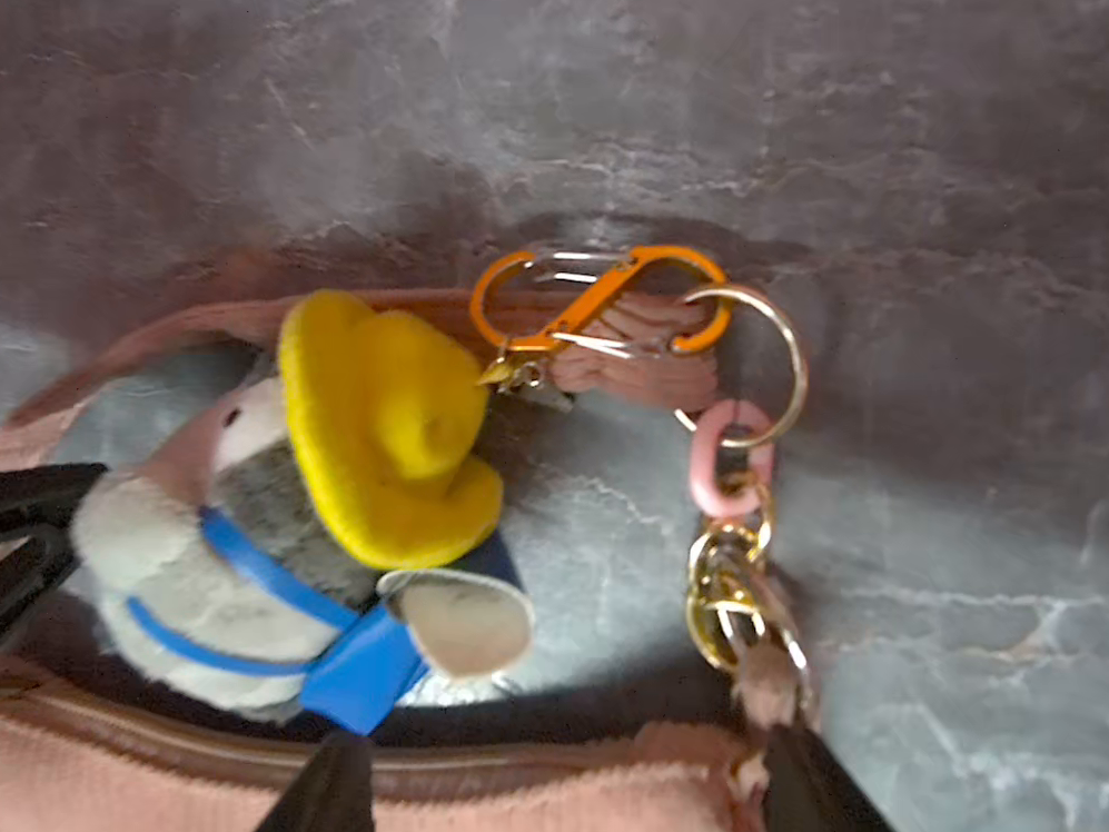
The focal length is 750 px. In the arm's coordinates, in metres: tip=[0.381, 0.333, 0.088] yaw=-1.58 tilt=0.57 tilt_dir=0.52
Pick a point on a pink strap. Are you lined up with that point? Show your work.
Pink strap: at (723, 505)
Where the gripper would land: (665, 605)
Error right in the picture ≈ 0.014 m
Error up in the picture ≈ 0.023 m
Picture right, in the arm's axes = (cos(yaw), sin(yaw)) = (cos(-1.58), sin(-1.58)) = (-0.009, -1.000)
Picture up, in the arm's axes = (-sin(yaw), cos(yaw)) = (1.000, -0.009)
Move = error right · picture right + error up · picture up = 0.014 · (-0.009, -1.000) + 0.023 · (1.000, -0.009) = (0.023, -0.014) m
New position = tip + move = (0.381, 0.333) + (0.023, -0.014) = (0.404, 0.319) m
Length of the move = √(0.023² + (-0.014)²) = 0.027 m
Lined up (within 0.02 m)? 0.027 ≥ 0.02, so no
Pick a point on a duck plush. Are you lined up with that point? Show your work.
Duck plush: at (300, 565)
Where the gripper would land: (665, 605)
Error right in the picture ≈ -0.056 m
Error up in the picture ≈ 0.015 m
Picture right, in the arm's axes = (cos(yaw), sin(yaw)) = (cos(-1.58), sin(-1.58)) = (-0.009, -1.000)
Picture up, in the arm's axes = (-sin(yaw), cos(yaw)) = (1.000, -0.009)
Move = error right · picture right + error up · picture up = -0.056 · (-0.009, -1.000) + 0.015 · (1.000, -0.009) = (0.016, 0.056) m
New position = tip + move = (0.381, 0.333) + (0.016, 0.056) = (0.397, 0.389) m
Length of the move = √(0.016² + 0.056²) = 0.058 m
Lined up (within 0.02 m)? 0.058 ≥ 0.02, so no
